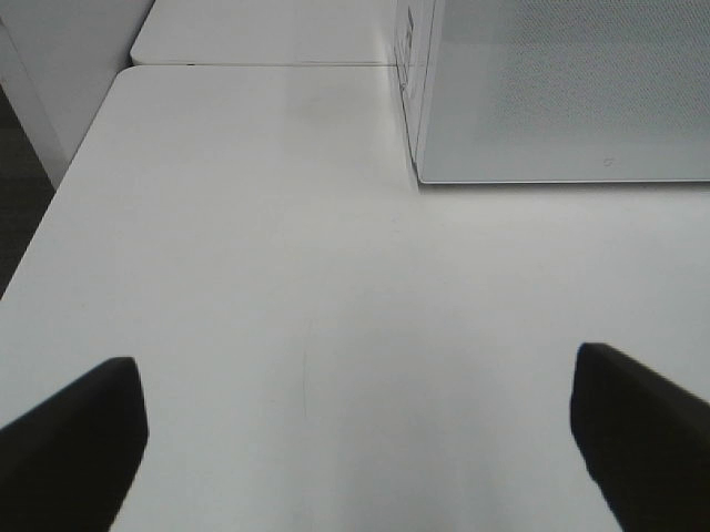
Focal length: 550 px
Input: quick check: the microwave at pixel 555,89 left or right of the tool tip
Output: right
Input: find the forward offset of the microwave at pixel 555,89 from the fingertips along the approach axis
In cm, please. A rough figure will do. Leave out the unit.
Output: 36
